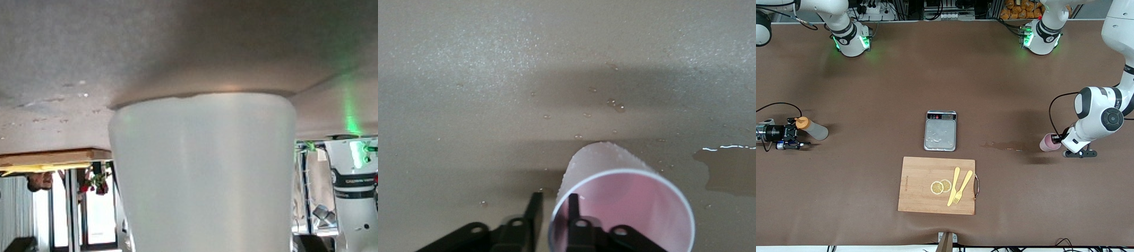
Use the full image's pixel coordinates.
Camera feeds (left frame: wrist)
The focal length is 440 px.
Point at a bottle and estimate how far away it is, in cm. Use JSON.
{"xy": [200, 215], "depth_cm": 13.8}
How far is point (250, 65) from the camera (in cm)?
10.6
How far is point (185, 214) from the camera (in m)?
0.139
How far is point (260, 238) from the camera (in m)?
0.141
